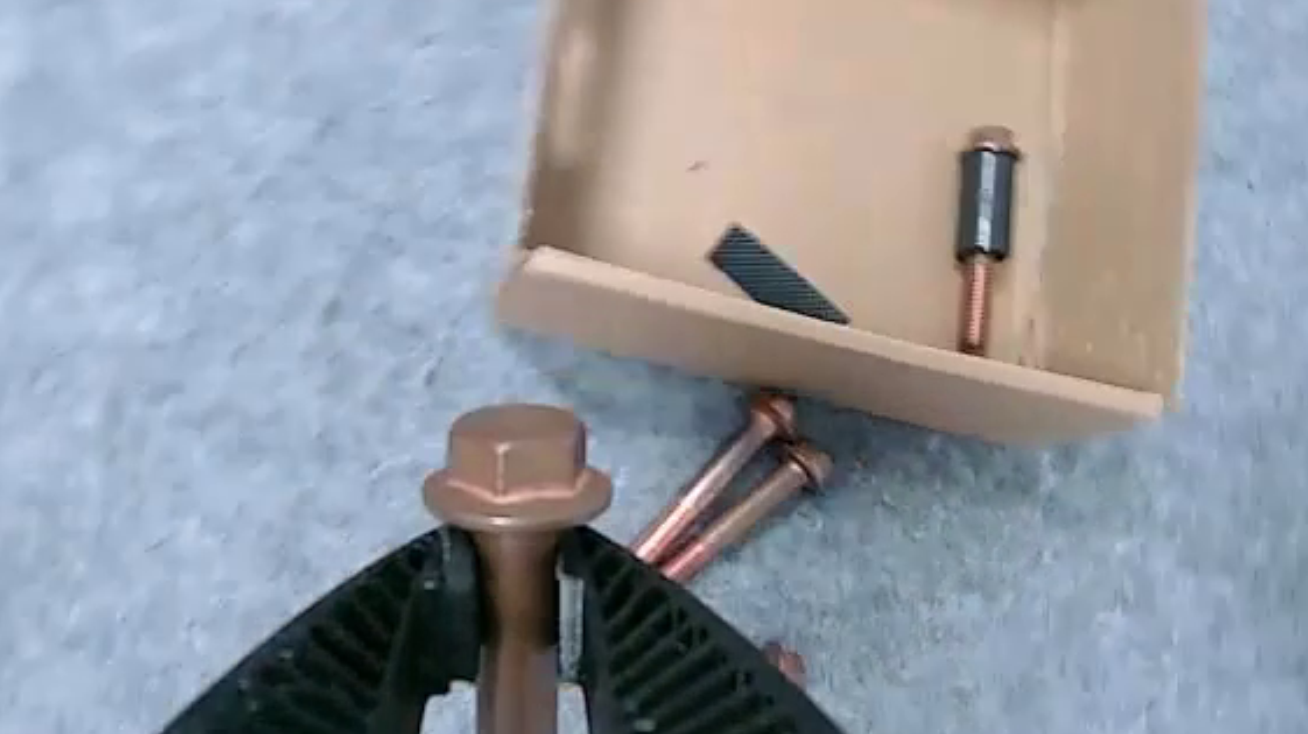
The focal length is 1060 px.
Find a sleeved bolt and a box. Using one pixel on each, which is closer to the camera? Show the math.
Sleeved bolt: at (987, 231), depth: about 33.9 cm
Box: at (807, 362), depth: about 29.4 cm
Compare the depths: 29.4 < 33.9
Closer to the camera: box
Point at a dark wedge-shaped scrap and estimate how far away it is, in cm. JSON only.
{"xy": [772, 273], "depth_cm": 33.4}
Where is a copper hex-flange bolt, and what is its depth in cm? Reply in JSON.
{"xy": [514, 469], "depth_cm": 12.8}
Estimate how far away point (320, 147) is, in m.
0.32
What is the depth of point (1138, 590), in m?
0.34
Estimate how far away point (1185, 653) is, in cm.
34.1
